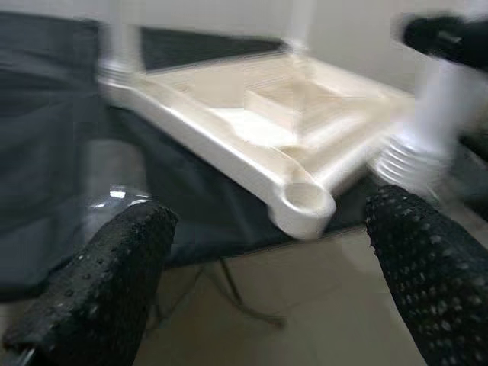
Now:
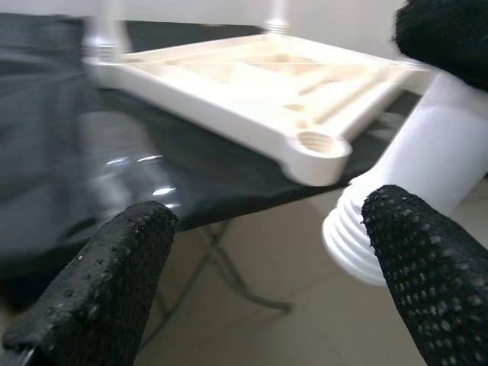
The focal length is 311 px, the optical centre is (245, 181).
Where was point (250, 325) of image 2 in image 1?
[242, 338]
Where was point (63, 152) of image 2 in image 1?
[64, 183]
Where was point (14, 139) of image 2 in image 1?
[21, 165]
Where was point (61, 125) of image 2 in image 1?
[66, 151]
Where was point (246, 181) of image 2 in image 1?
[235, 223]
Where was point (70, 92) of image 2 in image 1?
[81, 113]
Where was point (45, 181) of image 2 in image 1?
[42, 215]
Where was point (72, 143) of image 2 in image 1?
[74, 173]
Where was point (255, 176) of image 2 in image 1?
[245, 219]
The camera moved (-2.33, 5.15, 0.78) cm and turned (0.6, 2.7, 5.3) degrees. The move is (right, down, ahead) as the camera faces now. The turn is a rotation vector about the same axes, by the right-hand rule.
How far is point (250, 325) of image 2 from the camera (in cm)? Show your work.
Match in image 1: (242, 338)
Lens distortion: small
Without the rotation = (242, 338) rotated by (-0.6, -2.7, -5.3) degrees = (242, 342)
Disparity in y = 342 - 325 = 17 px
Pixels from centre = 342 - 181 = 161 px
Depth = (focal length * move down - pixels from centre * move ahead) / disparity = (311 * 5.15 - 161 * 0.78) / 17 = (1601.65 - 125.58) / 17 = 1476.07 / 17 = 86.8 cm
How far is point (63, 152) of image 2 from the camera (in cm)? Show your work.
Match in image 1: (64, 183)
Lens distortion: small
Without the rotation = (64, 183) rotated by (-0.6, -2.7, -5.3) degrees = (45, 204)
Disparity in y = 204 - 152 = 52 px
Pixels from centre = 204 - 181 = 23 px
Depth = (focal length * move down - pixels from centre * move ahead) / disparity = (311 * 5.15 - 23 * 0.78) / 52 = (1601.65 - 17.94) / 52 = 1583.71 / 52 = 30.5 cm
